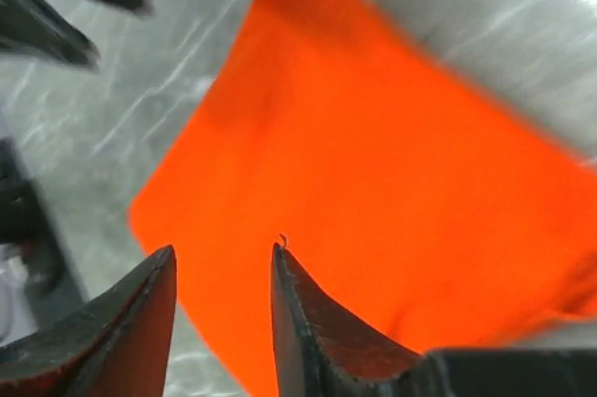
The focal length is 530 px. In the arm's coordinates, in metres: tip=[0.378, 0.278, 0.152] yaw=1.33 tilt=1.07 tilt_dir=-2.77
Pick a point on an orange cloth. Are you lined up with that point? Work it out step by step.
Orange cloth: at (461, 230)
Spot straight below the gripper: (432, 221)
Gap right in the image ~ 0.013 m
Gap up in the image ~ -0.002 m
Image right, in the arm's axes = (cos(yaw), sin(yaw)) = (cos(1.33), sin(1.33)) = (0.238, 0.971)
Image up, in the arm's axes = (-sin(yaw), cos(yaw)) = (-0.971, 0.238)
Move = gap right * image right + gap up * image up = 0.013 * (0.238, 0.971) + (-0.002) * (-0.971, 0.238) = (0.005, 0.012) m
New position = tip + move = (0.378, 0.278) + (0.005, 0.012) = (0.383, 0.290) m
Distance to move = sqrt(0.005**2 + 0.012**2) = 0.013 m
Lined up (within 0.02 m)? 0.013 < 0.02, so yes
